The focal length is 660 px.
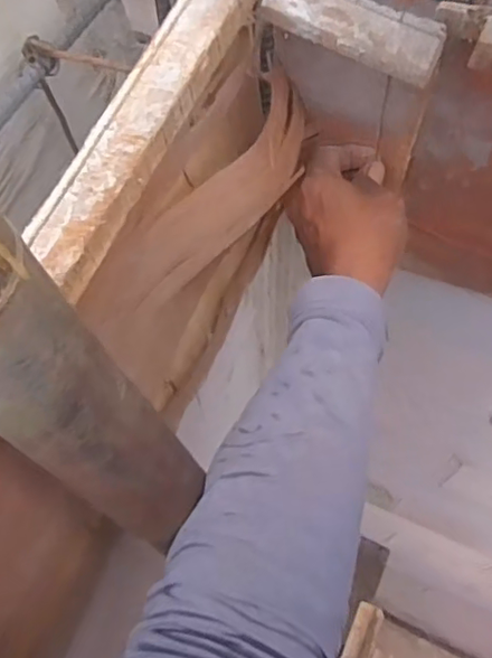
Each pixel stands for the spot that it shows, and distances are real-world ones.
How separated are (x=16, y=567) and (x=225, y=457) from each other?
14.1cm

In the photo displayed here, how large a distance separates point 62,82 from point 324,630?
0.417 meters

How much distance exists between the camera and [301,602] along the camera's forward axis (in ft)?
1.119

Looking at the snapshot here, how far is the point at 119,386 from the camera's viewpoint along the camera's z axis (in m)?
0.278

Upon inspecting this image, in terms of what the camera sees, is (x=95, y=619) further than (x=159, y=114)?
Yes

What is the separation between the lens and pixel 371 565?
2086 mm

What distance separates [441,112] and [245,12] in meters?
0.167

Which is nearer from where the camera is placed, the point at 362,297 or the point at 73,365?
the point at 73,365

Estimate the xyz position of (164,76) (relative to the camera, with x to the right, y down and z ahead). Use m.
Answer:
(-0.044, -0.136, 0.355)

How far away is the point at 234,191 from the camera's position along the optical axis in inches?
17.65

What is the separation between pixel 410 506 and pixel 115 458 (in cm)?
141.8

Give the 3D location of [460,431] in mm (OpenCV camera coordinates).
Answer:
(343, 164, 1058)

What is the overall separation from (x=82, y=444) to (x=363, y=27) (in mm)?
295

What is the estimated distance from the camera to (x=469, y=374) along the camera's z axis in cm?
89.2

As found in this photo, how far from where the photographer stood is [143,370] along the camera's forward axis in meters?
0.480

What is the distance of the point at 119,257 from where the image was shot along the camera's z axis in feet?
1.325

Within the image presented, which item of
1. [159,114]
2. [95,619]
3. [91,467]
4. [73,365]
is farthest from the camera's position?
[95,619]

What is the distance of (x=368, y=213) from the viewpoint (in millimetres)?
454

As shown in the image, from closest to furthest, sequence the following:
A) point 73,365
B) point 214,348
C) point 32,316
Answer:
point 32,316
point 73,365
point 214,348

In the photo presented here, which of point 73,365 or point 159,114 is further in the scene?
point 159,114

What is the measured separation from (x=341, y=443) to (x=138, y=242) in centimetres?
17.4

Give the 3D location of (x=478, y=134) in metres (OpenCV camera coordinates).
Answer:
(0.170, -0.142, 0.480)

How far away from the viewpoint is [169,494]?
0.344m
